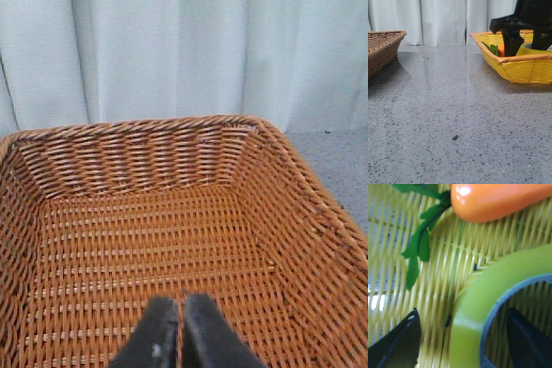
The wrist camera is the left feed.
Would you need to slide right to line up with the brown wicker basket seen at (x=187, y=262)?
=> Yes
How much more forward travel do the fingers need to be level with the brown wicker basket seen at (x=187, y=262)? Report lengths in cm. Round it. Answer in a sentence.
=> The brown wicker basket seen at (x=187, y=262) lies ahead of the gripper tips, along the gripper axis, by 25 cm.
